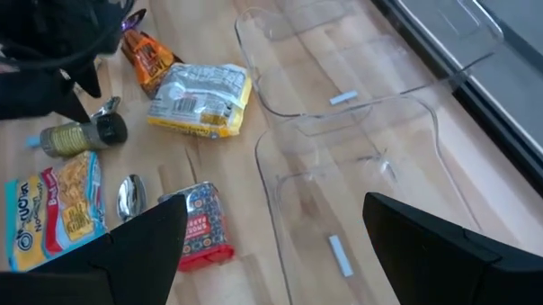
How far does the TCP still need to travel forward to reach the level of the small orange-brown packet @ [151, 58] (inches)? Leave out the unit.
15.7
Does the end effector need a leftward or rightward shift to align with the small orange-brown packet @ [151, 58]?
left
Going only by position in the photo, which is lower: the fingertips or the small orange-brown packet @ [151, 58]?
The fingertips.
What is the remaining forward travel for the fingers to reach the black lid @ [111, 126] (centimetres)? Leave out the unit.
28.9
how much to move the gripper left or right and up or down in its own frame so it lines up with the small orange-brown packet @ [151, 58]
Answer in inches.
left: 7.0, up: 1.7
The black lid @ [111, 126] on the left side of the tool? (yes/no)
Yes.
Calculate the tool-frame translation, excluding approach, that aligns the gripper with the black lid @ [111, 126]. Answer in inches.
left: 8.1, down: 1.6
